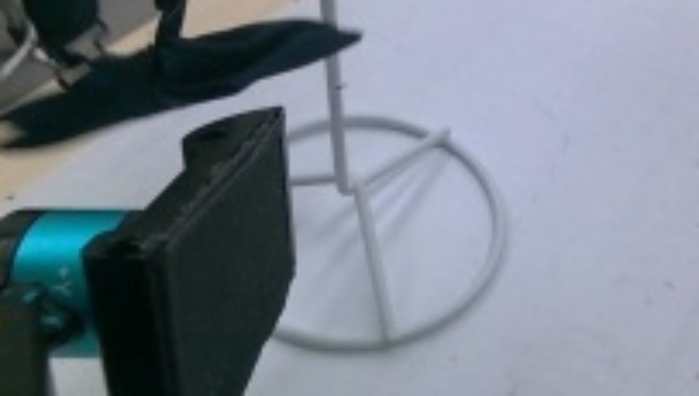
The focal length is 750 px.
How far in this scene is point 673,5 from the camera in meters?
0.468

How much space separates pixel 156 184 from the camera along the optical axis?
380 millimetres

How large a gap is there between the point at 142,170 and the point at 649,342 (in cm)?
25.0

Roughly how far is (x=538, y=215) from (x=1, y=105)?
4.025 ft

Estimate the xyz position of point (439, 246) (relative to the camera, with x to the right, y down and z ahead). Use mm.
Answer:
(42, 22, 349)

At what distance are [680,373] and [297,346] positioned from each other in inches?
6.21

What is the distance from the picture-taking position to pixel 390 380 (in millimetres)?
307

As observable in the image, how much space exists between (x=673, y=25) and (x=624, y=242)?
0.191 metres

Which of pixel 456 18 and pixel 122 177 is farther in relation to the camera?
pixel 456 18

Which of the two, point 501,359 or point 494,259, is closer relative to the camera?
point 501,359

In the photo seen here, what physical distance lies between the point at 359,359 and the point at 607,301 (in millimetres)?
111

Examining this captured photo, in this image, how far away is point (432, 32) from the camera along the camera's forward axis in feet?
1.488

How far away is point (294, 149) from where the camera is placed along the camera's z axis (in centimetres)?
39.2

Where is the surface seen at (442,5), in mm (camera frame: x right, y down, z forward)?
(60, -124, 472)

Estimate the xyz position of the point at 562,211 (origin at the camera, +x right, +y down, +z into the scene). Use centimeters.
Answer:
(10.5, 0.7, 35.8)

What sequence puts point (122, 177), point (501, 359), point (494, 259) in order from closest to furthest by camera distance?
point (501, 359)
point (494, 259)
point (122, 177)

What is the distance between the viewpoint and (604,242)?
34.4cm

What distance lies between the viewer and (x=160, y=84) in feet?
0.649

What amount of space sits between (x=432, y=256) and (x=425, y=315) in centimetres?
3.1

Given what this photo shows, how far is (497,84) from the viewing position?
0.420 meters

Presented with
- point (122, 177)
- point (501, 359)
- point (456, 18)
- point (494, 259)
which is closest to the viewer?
point (501, 359)

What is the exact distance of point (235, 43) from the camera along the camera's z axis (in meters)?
0.200

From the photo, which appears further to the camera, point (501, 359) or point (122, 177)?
point (122, 177)
